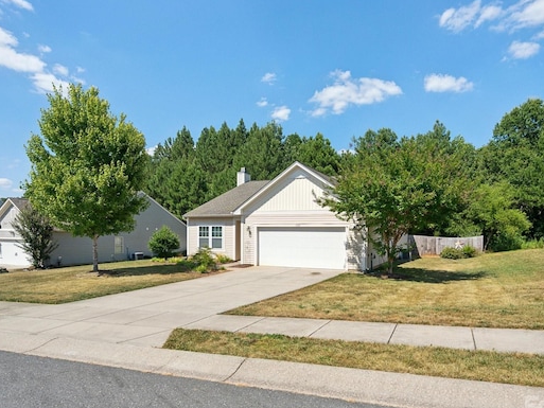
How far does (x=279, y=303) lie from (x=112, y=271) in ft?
44.0

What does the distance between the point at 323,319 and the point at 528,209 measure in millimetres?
35512

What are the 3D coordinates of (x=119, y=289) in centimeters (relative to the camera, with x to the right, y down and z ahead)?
(-530, 300, 1448)

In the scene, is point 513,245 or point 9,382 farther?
point 513,245

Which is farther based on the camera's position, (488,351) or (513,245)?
(513,245)

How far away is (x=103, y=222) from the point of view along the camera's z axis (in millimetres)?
19097

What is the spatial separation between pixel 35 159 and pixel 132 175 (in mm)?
4250

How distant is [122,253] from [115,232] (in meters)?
12.4

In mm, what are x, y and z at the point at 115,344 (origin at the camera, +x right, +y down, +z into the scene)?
(-2728, 2462, 7249)

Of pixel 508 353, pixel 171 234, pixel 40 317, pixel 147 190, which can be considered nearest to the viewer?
pixel 508 353

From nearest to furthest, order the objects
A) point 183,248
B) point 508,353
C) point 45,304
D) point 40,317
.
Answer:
1. point 508,353
2. point 40,317
3. point 45,304
4. point 183,248

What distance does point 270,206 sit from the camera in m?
21.1

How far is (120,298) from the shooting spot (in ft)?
41.8

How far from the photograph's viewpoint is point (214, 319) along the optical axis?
8869 millimetres

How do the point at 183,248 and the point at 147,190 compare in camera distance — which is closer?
the point at 183,248

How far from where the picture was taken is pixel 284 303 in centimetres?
1051

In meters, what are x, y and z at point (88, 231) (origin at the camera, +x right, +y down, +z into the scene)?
(-8.50, 1.28, 19.38)

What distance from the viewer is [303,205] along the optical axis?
20113 mm

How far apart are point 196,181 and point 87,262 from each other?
15.0 meters

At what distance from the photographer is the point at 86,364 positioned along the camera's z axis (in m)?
6.53

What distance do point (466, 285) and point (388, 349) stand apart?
9.40 m

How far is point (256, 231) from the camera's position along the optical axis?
21.5m

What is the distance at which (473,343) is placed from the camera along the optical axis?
20.0 feet
